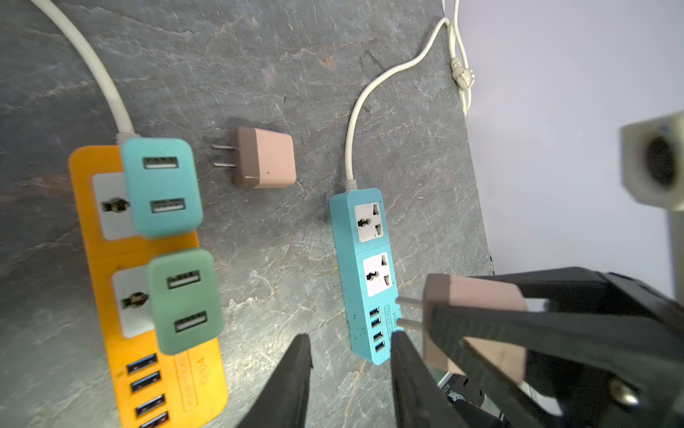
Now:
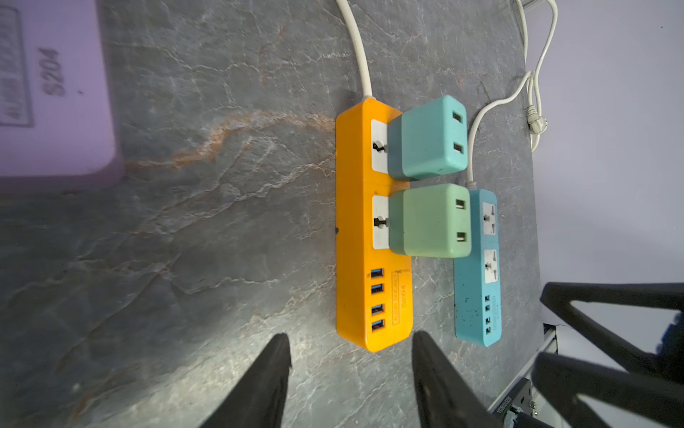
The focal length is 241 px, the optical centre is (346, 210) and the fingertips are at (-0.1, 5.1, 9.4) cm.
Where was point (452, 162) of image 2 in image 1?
[149, 230]
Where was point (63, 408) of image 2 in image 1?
out of view
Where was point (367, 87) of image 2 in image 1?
[122, 122]
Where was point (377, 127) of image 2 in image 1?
[107, 181]
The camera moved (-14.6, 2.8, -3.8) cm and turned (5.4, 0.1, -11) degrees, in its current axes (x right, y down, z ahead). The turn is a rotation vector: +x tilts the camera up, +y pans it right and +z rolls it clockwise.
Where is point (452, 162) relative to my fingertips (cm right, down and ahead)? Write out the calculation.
In image 1: (149, 230)
Lens distortion: small
Without the rotation = (149, 230) rotated by (-5.4, -0.1, 11) degrees = (145, 215)
Parallax in x = 145 − 452 = -307 px
Pixels from centre = 145 − 346 = -201 px
Depth = (focal length × move right − pixels from centre × move ahead) ÷ parallax = (241 × (-14.6) − (-201) × (-3.8)) ÷ (-307) = (-3518.6 − 763.8) ÷ (-307) = -4282.4 ÷ (-307) = 13.9 cm
Right of the camera ≈ 6.1 cm
Down from the camera ≈ -2.6 cm
Offset = (right, down, depth) − fingertips = (6.1, -2.6, 13.9) − (-0.1, 5.1, 9.4) = (6.2, -7.7, 4.5) cm
Between the fingers? no
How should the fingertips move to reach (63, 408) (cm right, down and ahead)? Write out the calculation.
In image 1: out of view, so can't triangulate
Depth by eye ≈ 9.3 cm
Right of the camera ≈ -11.0 cm
Down from the camera ≈ 7.2 cm
Offset = (right, down, depth) − fingertips = (-11.0, 7.2, 9.3) − (-0.1, 5.1, 9.4) = (-10.9, 2.1, -0.1) cm
Between the fingers? no
